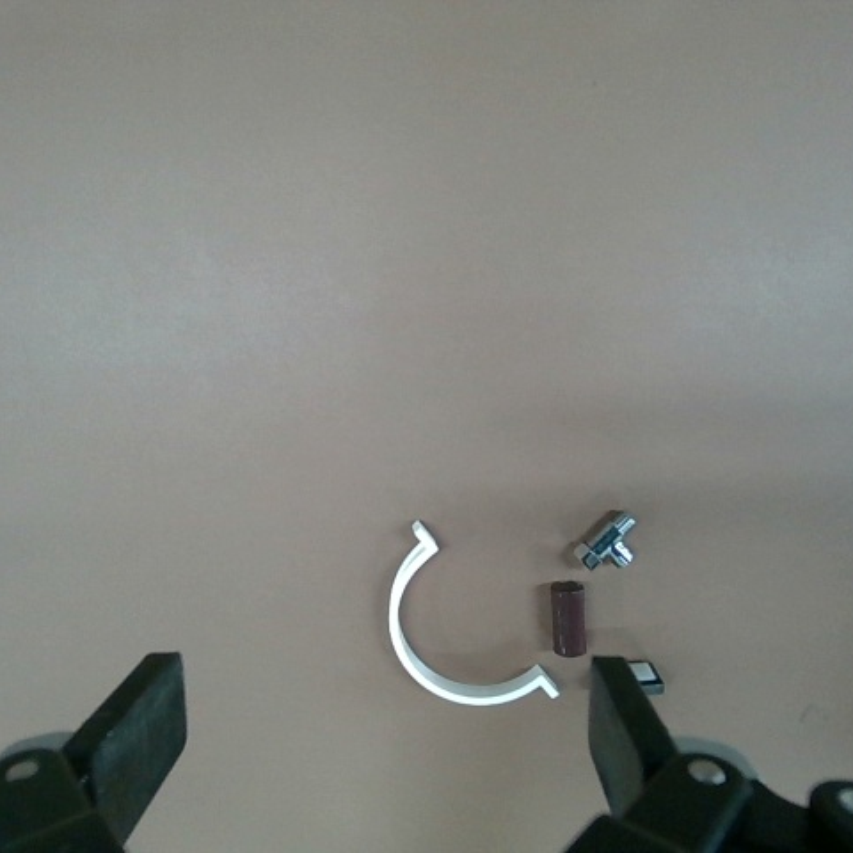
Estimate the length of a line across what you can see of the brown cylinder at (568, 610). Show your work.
Physical size: about 6.6 cm
Opposite edges: (568, 581), (568, 656)
Apparent size = 656 - 581 = 75 px
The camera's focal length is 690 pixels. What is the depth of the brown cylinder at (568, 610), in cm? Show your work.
Distance = focal length * physical size / apparent size = 690 * 6.6 / 75 = 60.7 cm
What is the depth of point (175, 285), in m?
0.584
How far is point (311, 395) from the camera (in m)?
0.598
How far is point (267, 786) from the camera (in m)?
0.638
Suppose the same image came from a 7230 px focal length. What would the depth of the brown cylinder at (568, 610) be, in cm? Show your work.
Distance = focal length * physical size / apparent size = 7230 * 6.6 / 75 = 636.2 cm
